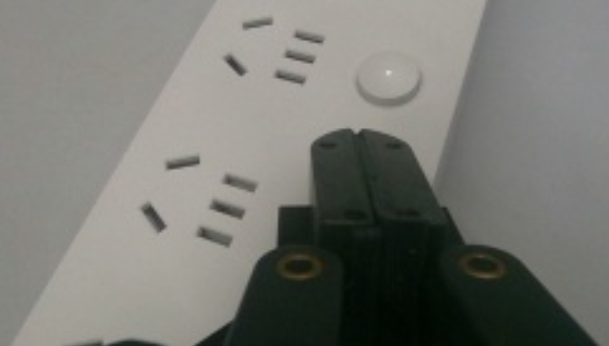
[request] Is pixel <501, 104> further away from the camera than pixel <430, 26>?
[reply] Yes
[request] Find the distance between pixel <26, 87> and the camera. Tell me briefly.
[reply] Somewhere near 17.8 centimeters.
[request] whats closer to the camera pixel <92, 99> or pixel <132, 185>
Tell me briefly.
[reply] Looks like pixel <132, 185>.
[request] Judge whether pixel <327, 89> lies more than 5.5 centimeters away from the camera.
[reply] Yes
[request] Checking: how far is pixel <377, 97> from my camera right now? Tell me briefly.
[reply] The depth is 12.6 centimeters.
